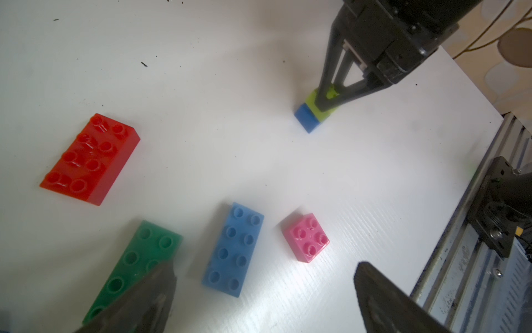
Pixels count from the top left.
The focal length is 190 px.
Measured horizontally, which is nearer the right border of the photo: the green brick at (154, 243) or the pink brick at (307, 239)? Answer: The pink brick.
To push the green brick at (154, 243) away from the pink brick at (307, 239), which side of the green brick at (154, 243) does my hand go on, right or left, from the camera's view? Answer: Right.
